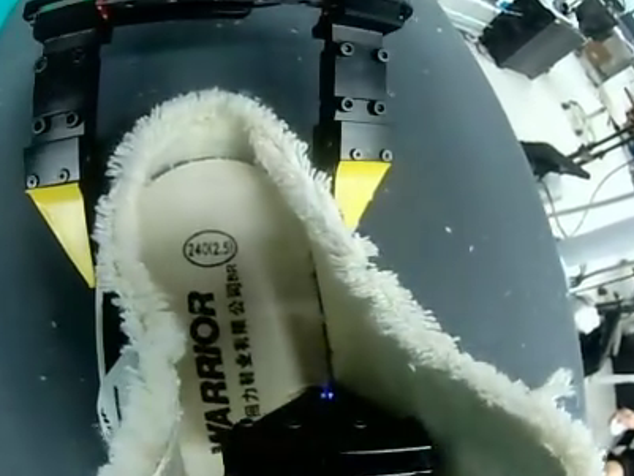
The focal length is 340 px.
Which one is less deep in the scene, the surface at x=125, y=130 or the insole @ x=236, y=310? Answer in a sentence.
In this photo, of the surface at x=125, y=130 and the insole @ x=236, y=310, the one closer to the camera is the insole @ x=236, y=310.
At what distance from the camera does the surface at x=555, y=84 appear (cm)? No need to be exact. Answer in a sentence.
Looking through the camera, the surface at x=555, y=84 is about 219 cm away.
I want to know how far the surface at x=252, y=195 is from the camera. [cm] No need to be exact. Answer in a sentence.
In camera coordinates, the surface at x=252, y=195 has a depth of 11 cm.
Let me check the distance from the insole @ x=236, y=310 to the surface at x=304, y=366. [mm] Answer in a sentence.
Measured point to point, the insole @ x=236, y=310 and the surface at x=304, y=366 are 29 mm apart.
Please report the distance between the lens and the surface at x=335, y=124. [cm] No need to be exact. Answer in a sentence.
The depth of the surface at x=335, y=124 is 12 cm.
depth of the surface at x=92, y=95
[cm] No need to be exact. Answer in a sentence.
The distance between the lens and the surface at x=92, y=95 is 8 cm.
